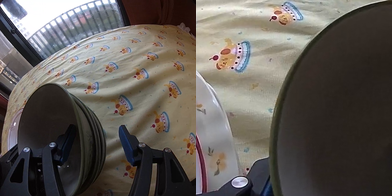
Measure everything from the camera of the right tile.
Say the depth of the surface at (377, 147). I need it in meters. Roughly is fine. 0.11 meters
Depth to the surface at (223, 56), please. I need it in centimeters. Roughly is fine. 19 centimeters
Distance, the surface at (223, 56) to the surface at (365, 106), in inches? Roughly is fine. 5 inches
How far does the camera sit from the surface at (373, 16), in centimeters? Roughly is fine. 9 centimeters
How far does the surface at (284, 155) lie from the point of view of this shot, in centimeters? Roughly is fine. 8 centimeters
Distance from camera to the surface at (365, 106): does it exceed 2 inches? Yep
